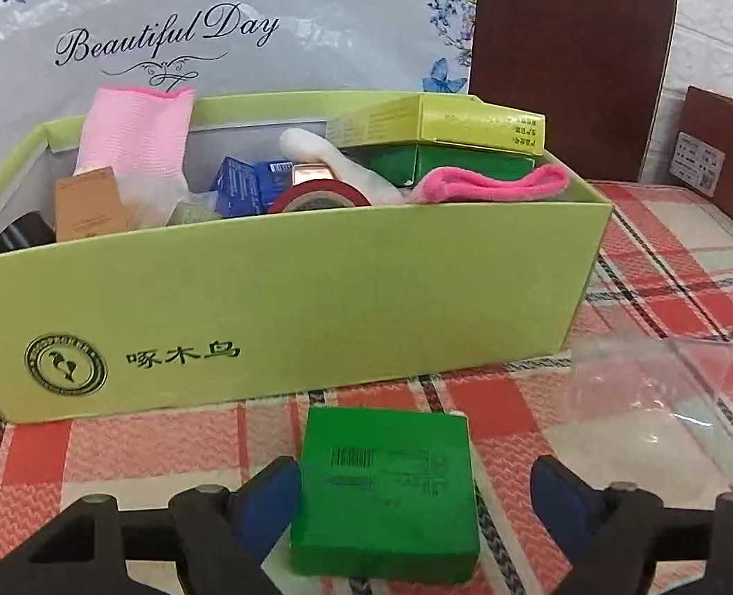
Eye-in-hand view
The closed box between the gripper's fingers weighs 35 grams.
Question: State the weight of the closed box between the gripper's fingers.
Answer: The box weighs 35 grams.

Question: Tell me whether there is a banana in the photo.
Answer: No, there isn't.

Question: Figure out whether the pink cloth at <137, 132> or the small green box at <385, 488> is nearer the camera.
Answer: The closer one is the small green box.

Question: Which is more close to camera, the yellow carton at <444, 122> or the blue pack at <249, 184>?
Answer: The yellow carton is nearer the lens.

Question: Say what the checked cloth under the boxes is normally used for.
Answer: It is normally used to cover and protect a table.

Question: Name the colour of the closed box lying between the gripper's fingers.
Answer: The box is green.

